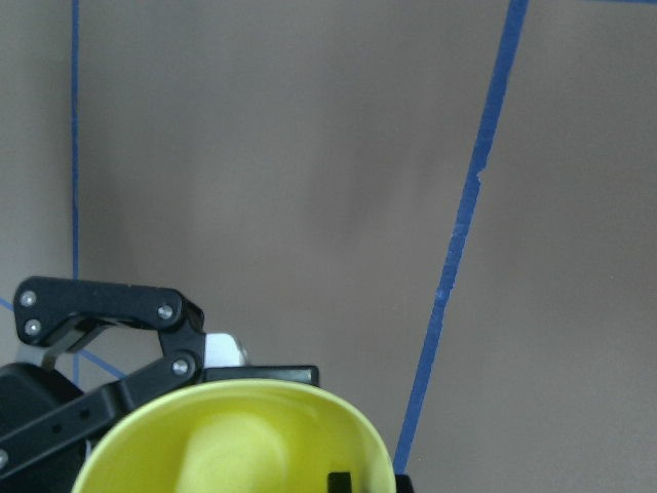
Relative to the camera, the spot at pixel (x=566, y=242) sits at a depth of 271 millimetres.
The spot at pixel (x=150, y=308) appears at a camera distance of 174 millimetres.
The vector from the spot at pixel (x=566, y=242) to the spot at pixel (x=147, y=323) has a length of 226 millimetres.
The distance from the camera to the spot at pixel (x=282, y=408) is 157 millimetres.
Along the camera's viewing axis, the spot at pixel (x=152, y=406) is 136 millimetres out.
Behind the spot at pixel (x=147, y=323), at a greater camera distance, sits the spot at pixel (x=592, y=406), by 107 millimetres.
